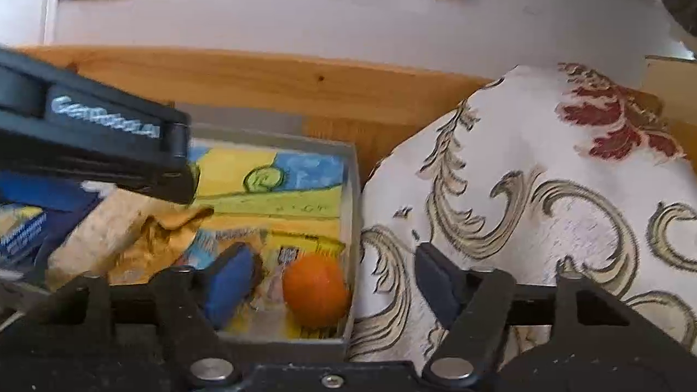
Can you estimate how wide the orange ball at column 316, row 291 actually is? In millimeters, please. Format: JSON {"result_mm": 31}
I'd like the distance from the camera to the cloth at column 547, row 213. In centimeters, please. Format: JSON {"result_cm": 17.9}
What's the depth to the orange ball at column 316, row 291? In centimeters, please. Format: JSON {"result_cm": 18.4}
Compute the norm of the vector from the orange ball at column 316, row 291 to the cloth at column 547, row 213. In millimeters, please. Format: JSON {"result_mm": 118}
